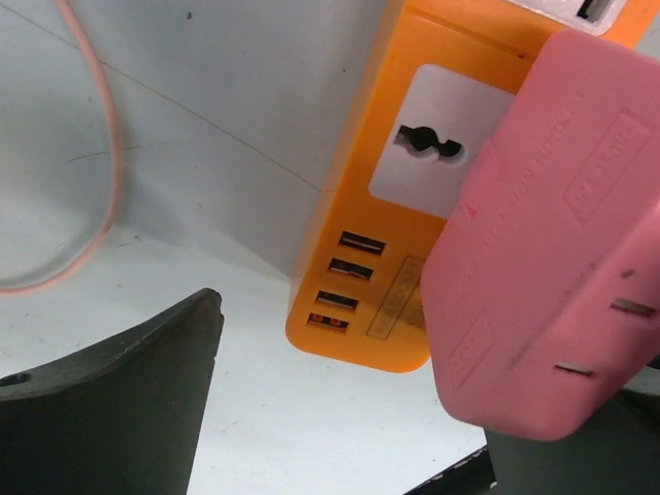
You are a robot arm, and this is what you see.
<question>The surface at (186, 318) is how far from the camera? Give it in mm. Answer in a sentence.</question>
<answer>Measured from the camera, the surface at (186, 318) is 117mm away.</answer>
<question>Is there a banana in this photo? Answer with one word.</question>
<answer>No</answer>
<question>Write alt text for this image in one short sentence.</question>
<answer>A pink plug adapter held over an orange power strip on a pale surface.</answer>
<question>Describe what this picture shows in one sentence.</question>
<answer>A pink plug adapter with slots in its end is in front of an orange power strip on a pale, scuffed surface, with dark gripper fingers at the bottom and a thin pinkish cord at the left.</answer>
